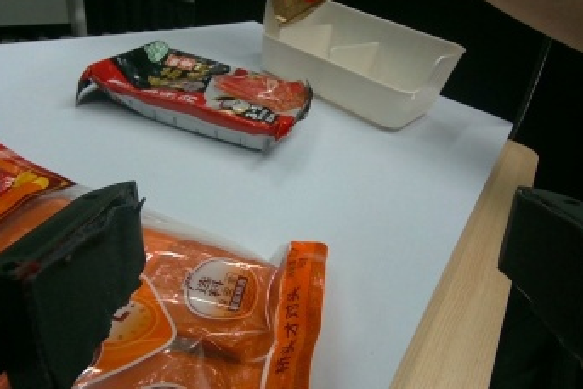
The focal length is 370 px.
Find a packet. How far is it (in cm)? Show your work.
Position in the image: (230, 104)
Edges: (94, 64), (298, 120)
Apparent span = √((298 - 94)² + (120 - 64)²) = 212 px
True span ≈ 19.2 cm
Distance = focal length · true span / apparent span = 370 · 19.2 / 212 = 33.5 cm
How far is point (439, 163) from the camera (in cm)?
38.7
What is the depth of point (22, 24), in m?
1.518
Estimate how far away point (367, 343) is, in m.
0.192
